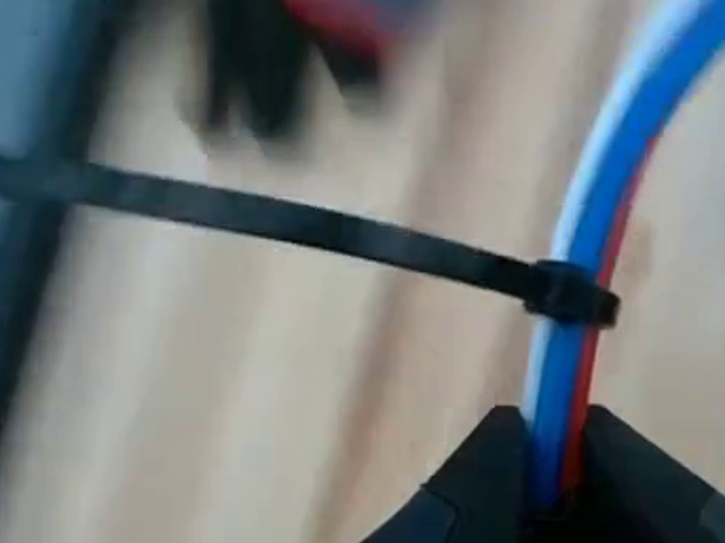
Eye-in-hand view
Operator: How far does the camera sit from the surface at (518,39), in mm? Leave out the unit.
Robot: 237
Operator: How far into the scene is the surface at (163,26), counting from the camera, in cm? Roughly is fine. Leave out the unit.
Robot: 30
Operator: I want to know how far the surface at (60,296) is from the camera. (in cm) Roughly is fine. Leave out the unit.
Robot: 30
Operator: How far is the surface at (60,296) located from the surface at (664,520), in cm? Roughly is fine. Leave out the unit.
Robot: 28
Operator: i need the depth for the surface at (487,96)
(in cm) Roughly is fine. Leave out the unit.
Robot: 24
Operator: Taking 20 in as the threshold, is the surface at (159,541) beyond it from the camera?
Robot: No
